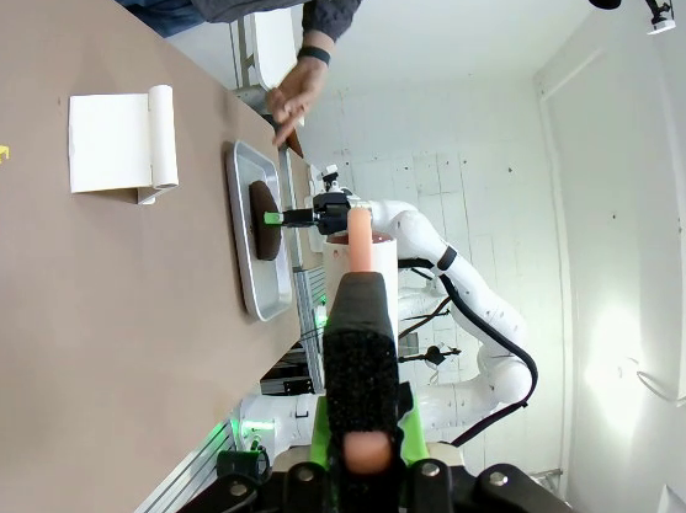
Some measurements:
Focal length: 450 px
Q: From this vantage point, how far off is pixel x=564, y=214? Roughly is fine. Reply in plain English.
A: Relative to the camera, pixel x=564, y=214 sits at a depth of 3.5 metres.
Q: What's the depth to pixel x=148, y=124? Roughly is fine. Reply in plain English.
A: Pixel x=148, y=124 appears at a camera distance of 0.4 metres.
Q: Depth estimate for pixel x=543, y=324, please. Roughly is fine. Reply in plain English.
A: The camera sees pixel x=543, y=324 at a depth of 3.7 metres.
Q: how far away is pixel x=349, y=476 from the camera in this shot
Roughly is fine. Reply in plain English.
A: From the lens, pixel x=349, y=476 is about 0.1 metres away.
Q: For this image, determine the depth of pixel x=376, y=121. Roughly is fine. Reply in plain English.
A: Pixel x=376, y=121 has a depth from the camera of 3.8 metres.
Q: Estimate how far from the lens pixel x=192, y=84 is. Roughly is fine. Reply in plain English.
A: Pixel x=192, y=84 lies at roughly 0.7 metres from the camera.
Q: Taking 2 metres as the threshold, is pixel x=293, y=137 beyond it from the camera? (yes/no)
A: yes
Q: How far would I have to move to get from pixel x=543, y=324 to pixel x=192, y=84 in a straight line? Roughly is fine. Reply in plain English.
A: Pixel x=543, y=324 and pixel x=192, y=84 are 3.7 metres apart.
